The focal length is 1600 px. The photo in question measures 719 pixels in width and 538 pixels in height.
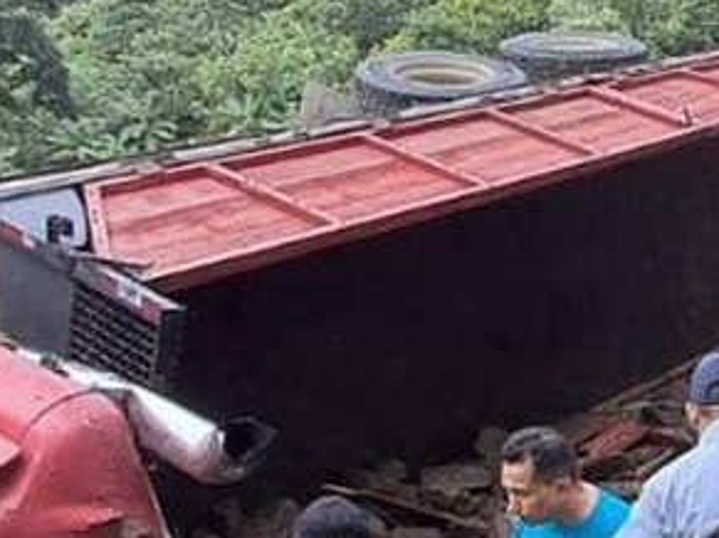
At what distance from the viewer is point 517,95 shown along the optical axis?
8219mm

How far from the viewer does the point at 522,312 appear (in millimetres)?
7279

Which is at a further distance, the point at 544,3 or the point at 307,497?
the point at 544,3

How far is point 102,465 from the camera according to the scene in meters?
4.34

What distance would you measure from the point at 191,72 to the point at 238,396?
59.1ft

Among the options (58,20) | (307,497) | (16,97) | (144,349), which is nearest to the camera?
(144,349)

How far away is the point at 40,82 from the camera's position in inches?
799

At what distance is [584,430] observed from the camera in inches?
294

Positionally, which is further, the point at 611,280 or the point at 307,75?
the point at 307,75

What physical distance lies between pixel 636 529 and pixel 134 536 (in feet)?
5.06

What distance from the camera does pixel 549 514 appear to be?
11.4 feet

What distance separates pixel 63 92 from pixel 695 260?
13751 millimetres

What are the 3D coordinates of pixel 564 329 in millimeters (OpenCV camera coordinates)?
(955, 283, 7474)

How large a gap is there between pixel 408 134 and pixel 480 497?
179 cm

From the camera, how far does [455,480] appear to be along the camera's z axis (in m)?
6.84

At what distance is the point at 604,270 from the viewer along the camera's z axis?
7.61 m

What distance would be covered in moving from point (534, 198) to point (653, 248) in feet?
3.09

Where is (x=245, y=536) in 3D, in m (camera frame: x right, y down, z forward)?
(-0.42, 1.02, 6.30)

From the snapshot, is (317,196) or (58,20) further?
(58,20)

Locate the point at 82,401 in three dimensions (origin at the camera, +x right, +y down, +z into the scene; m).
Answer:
(-0.71, 0.35, 4.45)

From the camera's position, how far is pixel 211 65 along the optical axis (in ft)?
78.7

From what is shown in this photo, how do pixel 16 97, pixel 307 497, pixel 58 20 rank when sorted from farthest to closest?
pixel 58 20, pixel 16 97, pixel 307 497

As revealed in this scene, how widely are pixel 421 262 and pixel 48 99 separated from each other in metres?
14.3
